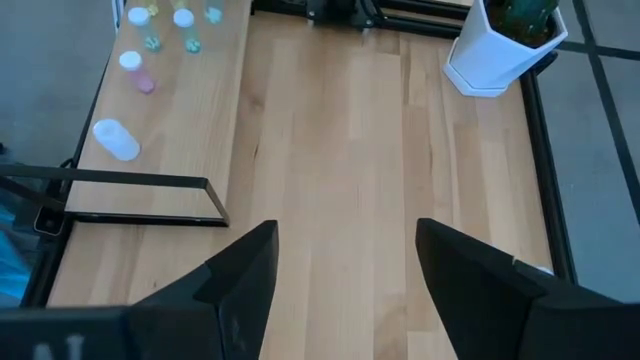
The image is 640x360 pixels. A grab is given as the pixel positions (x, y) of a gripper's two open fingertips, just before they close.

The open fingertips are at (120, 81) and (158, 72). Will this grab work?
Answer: Yes

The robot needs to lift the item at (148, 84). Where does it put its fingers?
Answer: [[122, 81], [155, 67]]

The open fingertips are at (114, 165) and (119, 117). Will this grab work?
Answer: Yes

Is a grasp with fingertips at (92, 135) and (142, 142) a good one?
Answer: Yes

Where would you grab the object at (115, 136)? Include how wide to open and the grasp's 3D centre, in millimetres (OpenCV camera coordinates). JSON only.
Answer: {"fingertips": [[99, 154], [135, 127]], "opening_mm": 53, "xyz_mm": [-256, -46, 406]}

